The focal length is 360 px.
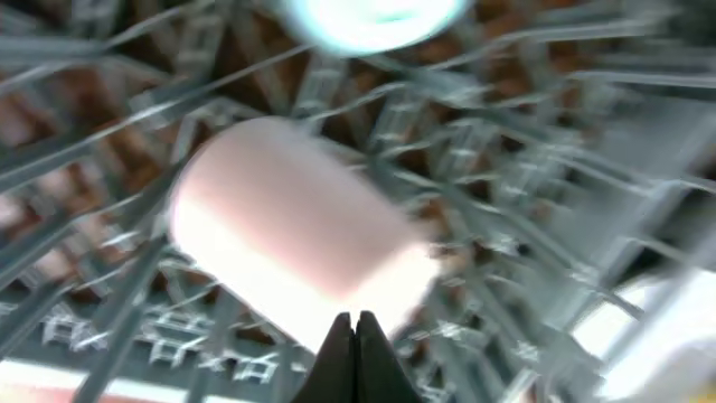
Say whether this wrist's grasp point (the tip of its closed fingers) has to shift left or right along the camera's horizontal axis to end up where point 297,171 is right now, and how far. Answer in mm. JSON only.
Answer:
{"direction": "left", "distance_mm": 22}

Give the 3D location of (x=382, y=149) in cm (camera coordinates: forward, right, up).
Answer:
(22.6, 1.4, 3.3)

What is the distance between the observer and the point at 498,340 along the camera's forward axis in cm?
29.5

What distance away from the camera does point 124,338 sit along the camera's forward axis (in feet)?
0.718

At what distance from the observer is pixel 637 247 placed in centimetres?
22.0

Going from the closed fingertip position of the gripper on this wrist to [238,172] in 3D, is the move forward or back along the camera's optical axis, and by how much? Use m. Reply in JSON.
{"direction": "forward", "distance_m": 0.037}

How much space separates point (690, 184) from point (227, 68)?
10.45 inches

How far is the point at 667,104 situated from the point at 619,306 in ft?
0.420

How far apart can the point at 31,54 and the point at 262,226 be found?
113 mm

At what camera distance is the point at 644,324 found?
0.199 metres

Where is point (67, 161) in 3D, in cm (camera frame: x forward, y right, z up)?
(18.4, -14.9, 2.1)

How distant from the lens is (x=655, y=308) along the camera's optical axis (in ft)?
0.645

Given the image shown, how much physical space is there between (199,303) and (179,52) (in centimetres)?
16.1

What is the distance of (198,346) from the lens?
0.260 meters

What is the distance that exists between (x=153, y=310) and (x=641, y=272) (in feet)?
1.019

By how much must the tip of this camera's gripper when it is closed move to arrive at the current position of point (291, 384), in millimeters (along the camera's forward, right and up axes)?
(167, -48, -98)

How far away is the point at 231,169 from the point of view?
5.23 inches

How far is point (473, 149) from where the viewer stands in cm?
23.4

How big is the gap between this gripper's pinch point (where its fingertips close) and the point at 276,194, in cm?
5.7

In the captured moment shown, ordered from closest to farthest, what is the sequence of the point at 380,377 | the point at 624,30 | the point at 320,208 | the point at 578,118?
the point at 380,377
the point at 320,208
the point at 624,30
the point at 578,118

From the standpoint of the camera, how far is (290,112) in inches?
8.41

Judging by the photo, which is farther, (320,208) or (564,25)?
(564,25)

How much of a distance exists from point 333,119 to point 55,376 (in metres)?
0.248

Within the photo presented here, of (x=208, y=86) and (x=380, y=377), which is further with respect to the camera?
(x=208, y=86)

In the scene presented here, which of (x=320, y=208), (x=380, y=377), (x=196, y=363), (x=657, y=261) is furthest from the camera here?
(x=196, y=363)

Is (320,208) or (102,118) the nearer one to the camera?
(320,208)

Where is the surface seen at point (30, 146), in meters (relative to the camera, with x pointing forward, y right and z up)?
(0.169, -0.155, 0.026)
